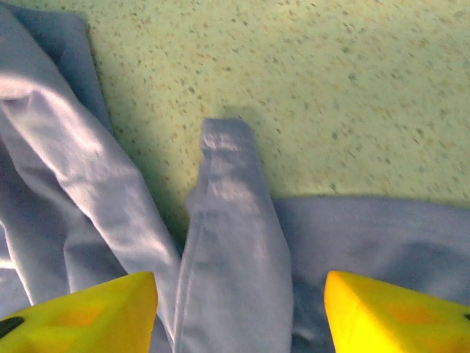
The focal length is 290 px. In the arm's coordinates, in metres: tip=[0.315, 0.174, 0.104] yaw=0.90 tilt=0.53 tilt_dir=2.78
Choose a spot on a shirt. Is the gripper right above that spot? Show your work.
Shirt: pixel (231, 257)
Where the gripper would land: (260, 248)
Gap right in the image ≈ -0.016 m
Gap up in the image ≈ -0.005 m
Image right, in the arm's axes = (cos(yaw), sin(yaw)) = (cos(0.90), sin(0.90)) = (0.622, 0.783)
Image up, in the arm's axes = (-sin(yaw), cos(yaw)) = (-0.783, 0.622)
Move = gap right × image right + gap up × image up = -0.016 × (0.622, 0.783) + (-0.005) × (-0.783, 0.622) = (-0.006, -0.016) m
Goal = tip + move = (0.315, 0.174) + (-0.006, -0.016) = (0.309, 0.158) m
Length of the move = √((-0.006)² + (-0.016)²) = 0.017 m
Lined up (within 0.02 m)? 0.017 < 0.02, so yes
